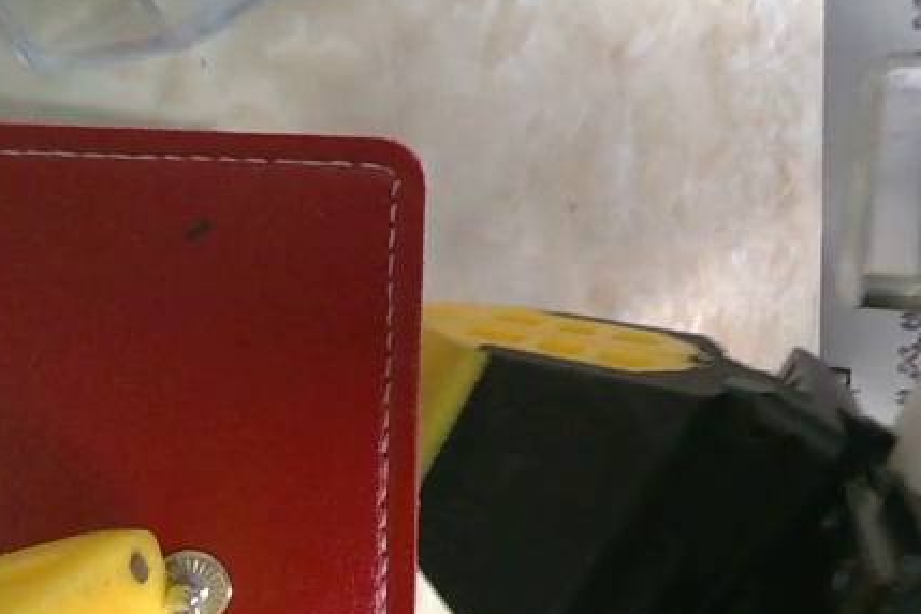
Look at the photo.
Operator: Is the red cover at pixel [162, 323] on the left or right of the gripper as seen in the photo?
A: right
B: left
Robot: B
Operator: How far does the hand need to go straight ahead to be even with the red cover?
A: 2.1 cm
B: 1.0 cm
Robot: B
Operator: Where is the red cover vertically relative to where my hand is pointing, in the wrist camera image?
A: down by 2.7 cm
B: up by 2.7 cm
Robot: B
